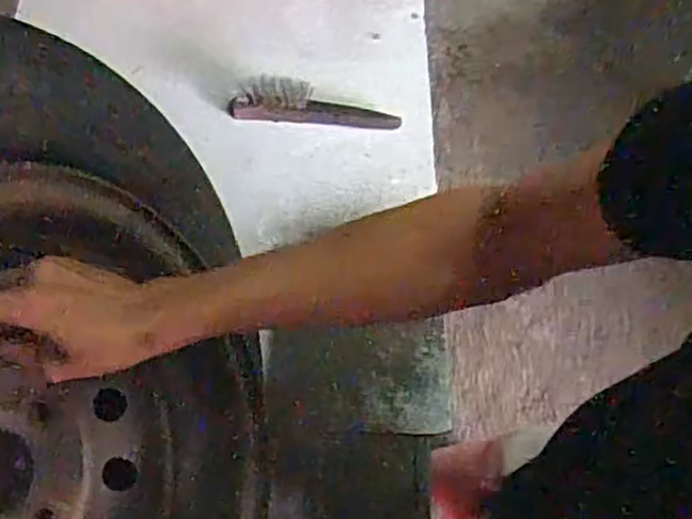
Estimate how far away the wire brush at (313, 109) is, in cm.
89.0
